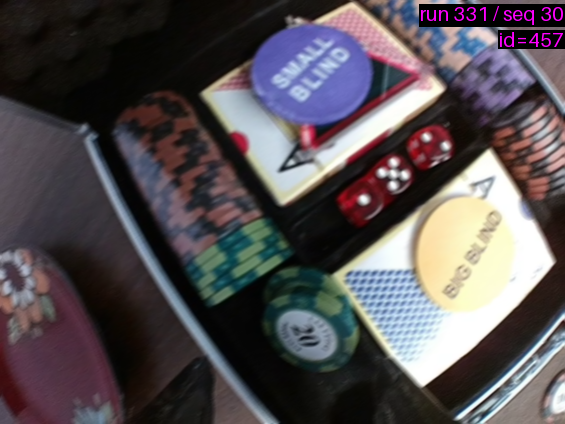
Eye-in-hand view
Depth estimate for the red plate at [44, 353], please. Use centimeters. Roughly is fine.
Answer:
Roughly 14 centimeters
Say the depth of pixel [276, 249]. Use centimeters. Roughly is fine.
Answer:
Roughly 10 centimeters
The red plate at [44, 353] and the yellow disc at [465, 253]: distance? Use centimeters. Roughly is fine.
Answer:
Roughly 25 centimeters
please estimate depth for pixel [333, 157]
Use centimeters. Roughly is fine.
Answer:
Roughly 11 centimeters
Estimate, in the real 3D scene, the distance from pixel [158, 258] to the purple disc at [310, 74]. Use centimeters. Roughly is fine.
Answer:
Roughly 9 centimeters
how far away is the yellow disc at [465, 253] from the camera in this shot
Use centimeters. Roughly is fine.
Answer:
Roughly 10 centimeters
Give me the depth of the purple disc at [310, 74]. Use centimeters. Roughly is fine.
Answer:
Roughly 10 centimeters
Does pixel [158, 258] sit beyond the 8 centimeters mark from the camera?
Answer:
Yep
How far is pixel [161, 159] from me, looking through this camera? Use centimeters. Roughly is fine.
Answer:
Roughly 10 centimeters
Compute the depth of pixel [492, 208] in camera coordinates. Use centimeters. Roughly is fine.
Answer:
Roughly 10 centimeters
